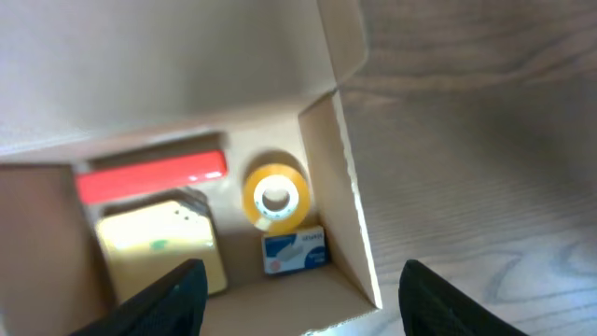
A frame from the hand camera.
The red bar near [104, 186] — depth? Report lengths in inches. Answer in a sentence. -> Measured from the camera, the red bar near [104, 186] is 8.2 inches away.
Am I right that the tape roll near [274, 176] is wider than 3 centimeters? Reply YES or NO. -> YES
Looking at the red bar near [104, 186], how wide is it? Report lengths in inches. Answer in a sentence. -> From the image, the width of the red bar near [104, 186] is estimated at 0.8 inches.
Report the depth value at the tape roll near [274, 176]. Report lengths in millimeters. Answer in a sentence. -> The estimated depth of the tape roll near [274, 176] from the camera is 245 millimeters.
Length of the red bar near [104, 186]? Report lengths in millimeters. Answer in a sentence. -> At its longest, the red bar near [104, 186] measures roughly 102 millimeters.
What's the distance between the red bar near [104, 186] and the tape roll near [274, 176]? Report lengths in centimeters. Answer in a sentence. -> The distance from the red bar near [104, 186] to the tape roll near [274, 176] is 12.1 centimeters.
